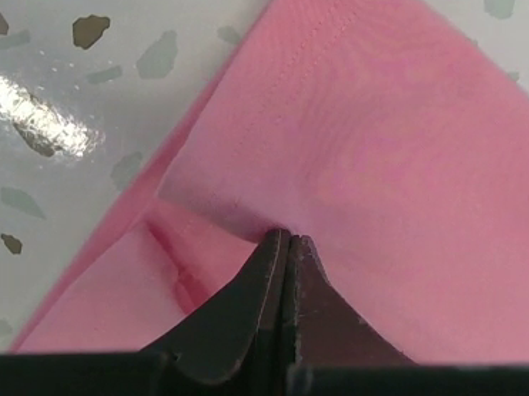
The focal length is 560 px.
remaining end effector advance to the pink cloth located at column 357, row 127? Write numbers in words.
Five centimetres.
How big is the sideways gap from the hand to the pink cloth, and which way? Write numbers in words.
Right: two centimetres.
